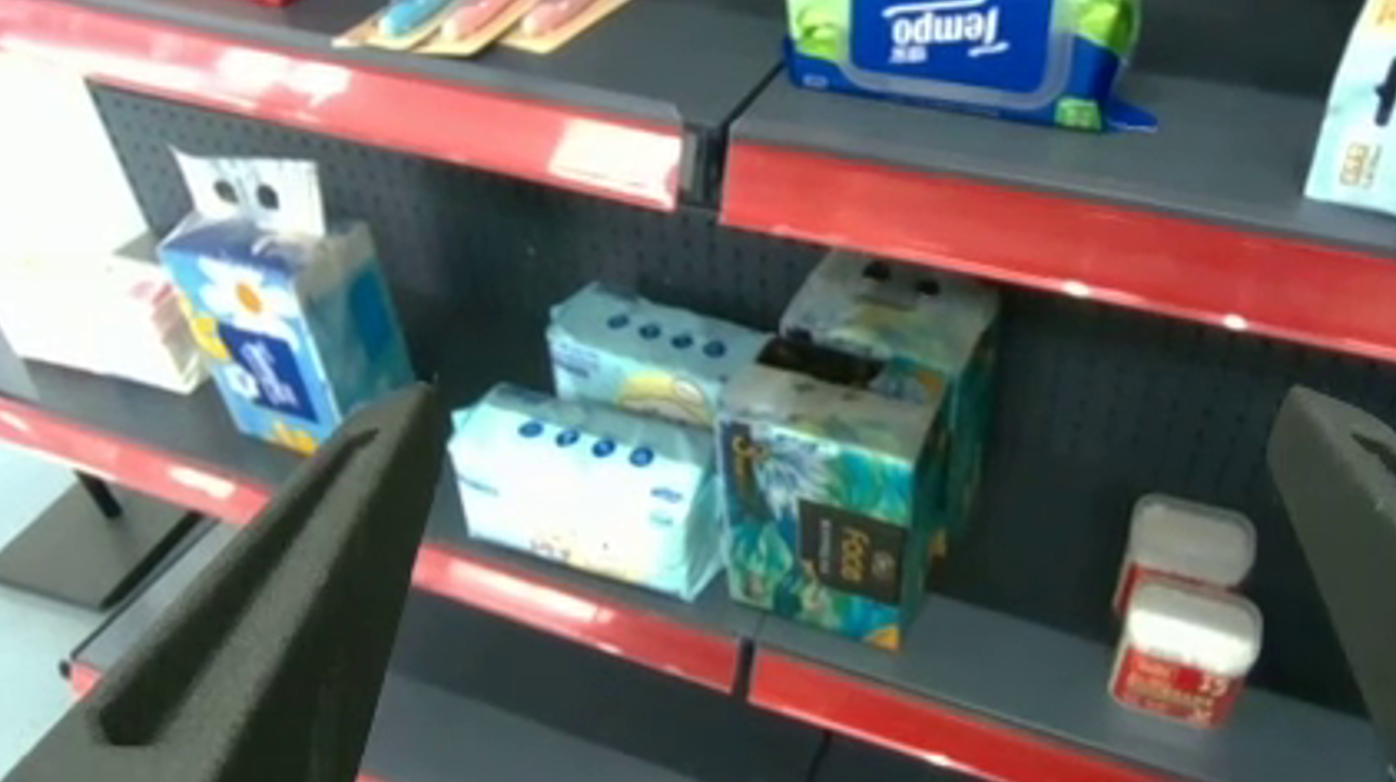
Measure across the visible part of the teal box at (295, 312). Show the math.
Real span ≈ 14.8 cm
Edges: (206, 353), (378, 275)
Span in pixels = √((378 - 206)² + (353 - 275)²) = 189 px
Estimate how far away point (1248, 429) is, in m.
0.820
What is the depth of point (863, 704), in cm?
75.9
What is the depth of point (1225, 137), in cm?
51.6
